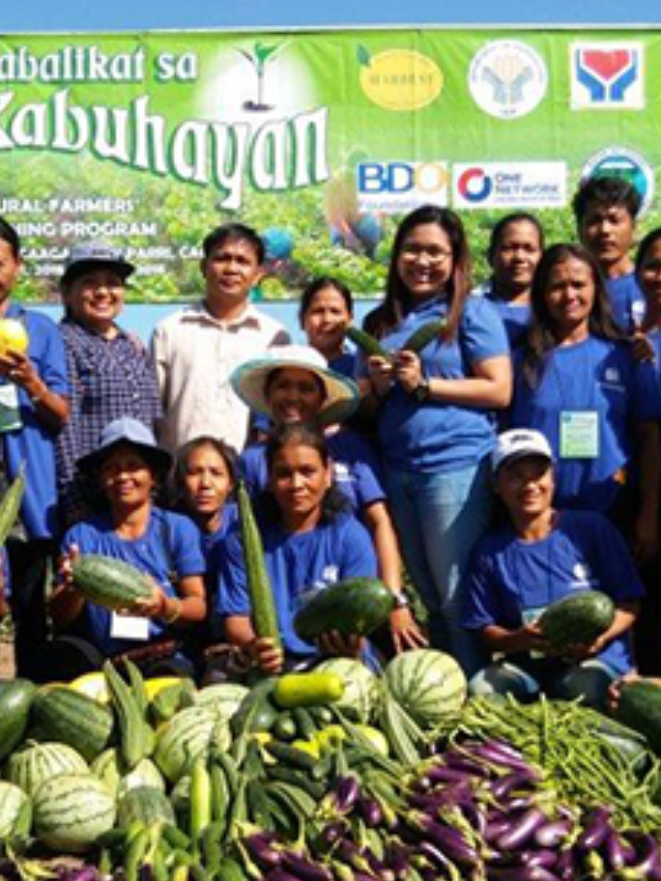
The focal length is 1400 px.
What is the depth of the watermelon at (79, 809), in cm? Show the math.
Edges: (31, 813), (117, 813)
Physical size ≈ 29.1 cm
Size in the image = 117 - 31 = 86 px
Distance from the camera = focal length * physical size / size in the image = 1400 * 29.1 / 86 = 473.7 cm
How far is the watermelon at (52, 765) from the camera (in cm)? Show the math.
Edges: (7, 779), (80, 754)
Physical size ≈ 27.7 cm
Size in the image = sqrt((80 - 7)^2 + (779 - 754)^2) = 77 px
Distance from the camera = focal length * physical size / size in the image = 1400 * 27.7 / 77 = 503.6 cm
